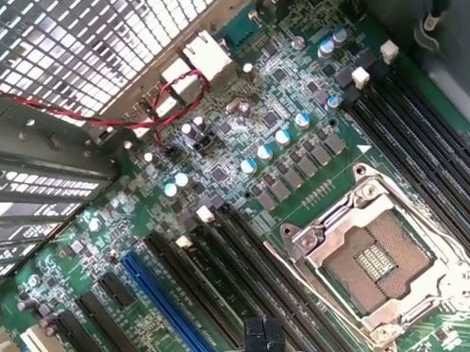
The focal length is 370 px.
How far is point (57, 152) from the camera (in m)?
0.183
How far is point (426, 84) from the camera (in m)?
0.212
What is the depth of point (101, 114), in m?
0.203
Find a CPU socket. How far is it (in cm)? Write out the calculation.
Pixel: (377, 263)
Edge pixels: (329, 209), (431, 311)
Size in the image = √((431 − 329)² + (311 − 209)²) = 144 px
Real size ≈ 8.2 cm
Depth = focal length × real size / size in the image = 370 × 8.2 / 144 = 21.1 cm
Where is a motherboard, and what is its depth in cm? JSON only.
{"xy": [310, 136], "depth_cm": 22.2}
